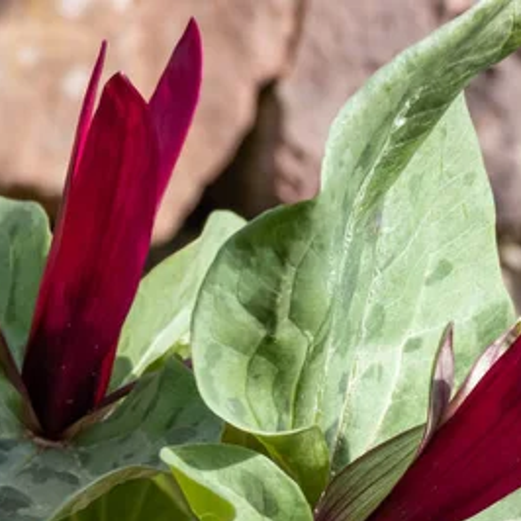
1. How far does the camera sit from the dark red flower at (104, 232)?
372 millimetres
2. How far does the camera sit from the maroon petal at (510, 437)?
355 millimetres
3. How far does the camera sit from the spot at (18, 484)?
364 millimetres
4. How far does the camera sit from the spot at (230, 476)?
339 millimetres
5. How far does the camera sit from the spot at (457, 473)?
359 millimetres
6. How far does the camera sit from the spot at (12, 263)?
436 millimetres
